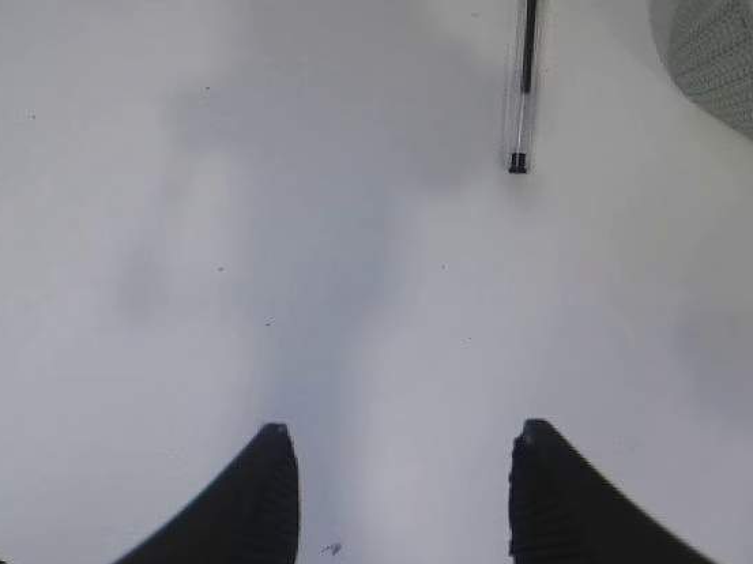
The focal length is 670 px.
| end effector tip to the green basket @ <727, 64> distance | 21.8 centimeters |
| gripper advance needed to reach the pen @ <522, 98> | 22.4 centimeters |
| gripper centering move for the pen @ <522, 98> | 6.1 centimeters to the right, then 3.0 centimeters up |
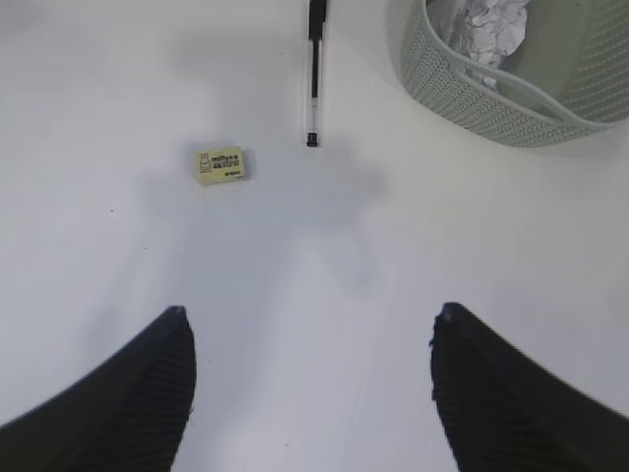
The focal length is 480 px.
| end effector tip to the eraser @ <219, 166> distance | 22.6 centimeters |
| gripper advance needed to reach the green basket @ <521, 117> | 19.3 centimeters |
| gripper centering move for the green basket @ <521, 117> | 13.2 centimeters to the right, then 0.6 centimeters up |
